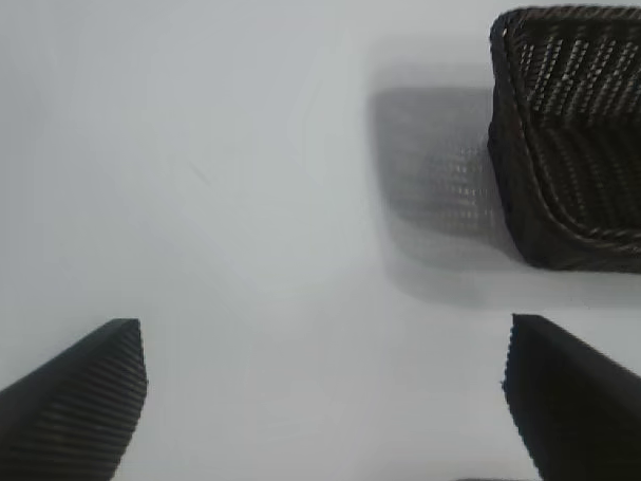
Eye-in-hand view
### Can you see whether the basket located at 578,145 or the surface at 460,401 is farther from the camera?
The basket located at 578,145 sits farther back.

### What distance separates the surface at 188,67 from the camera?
Maybe 479mm.

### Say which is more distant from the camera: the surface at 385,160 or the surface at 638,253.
The surface at 385,160 is farther.

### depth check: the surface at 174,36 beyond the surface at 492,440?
yep

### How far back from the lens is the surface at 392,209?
Around 417mm.

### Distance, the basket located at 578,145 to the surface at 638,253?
About 167mm, straight-line.

